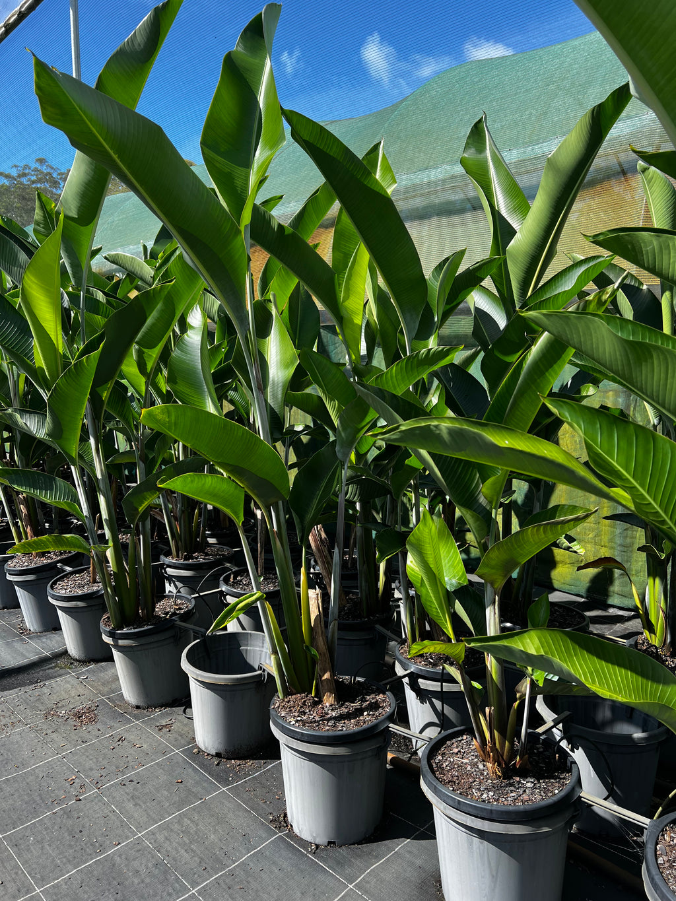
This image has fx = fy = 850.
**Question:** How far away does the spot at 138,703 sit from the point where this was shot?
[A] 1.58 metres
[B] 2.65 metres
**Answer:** B

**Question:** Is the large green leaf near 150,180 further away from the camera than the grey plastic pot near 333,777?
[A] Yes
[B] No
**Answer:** B

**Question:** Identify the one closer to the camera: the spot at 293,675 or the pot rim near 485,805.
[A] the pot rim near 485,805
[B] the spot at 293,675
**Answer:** A

